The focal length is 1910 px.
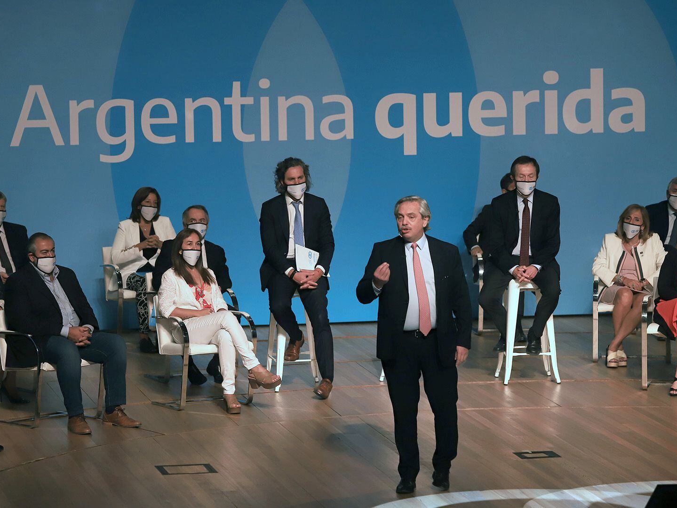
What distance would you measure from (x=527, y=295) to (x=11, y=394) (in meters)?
6.98

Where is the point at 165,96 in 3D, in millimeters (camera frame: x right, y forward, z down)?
(-1574, 17386, -1429)

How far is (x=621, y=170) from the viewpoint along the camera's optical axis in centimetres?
1852

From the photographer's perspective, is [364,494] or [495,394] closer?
[364,494]

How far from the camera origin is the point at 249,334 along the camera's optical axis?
16975 millimetres

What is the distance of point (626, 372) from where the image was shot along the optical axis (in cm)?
1440

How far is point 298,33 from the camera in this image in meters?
17.6

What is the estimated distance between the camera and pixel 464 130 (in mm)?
18174

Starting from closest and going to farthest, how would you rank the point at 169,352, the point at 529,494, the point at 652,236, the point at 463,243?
the point at 529,494
the point at 169,352
the point at 652,236
the point at 463,243

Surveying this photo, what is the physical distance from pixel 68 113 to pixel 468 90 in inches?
149

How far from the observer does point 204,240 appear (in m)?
15.2

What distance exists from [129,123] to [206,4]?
1283 millimetres

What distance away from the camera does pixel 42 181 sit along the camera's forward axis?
17.2 metres

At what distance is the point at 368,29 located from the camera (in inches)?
698

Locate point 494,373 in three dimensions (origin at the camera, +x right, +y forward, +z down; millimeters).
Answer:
(1177, 14447, 897)

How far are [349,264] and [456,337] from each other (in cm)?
876

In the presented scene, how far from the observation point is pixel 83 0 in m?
17.1

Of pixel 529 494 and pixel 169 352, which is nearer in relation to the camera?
pixel 529 494

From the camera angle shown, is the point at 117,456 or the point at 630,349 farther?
the point at 630,349

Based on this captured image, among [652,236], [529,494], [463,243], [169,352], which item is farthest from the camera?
[463,243]

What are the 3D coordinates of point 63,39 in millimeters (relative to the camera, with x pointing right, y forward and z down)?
(-2448, 17031, -1908)

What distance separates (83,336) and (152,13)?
602 centimetres

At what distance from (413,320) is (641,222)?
20.0 ft
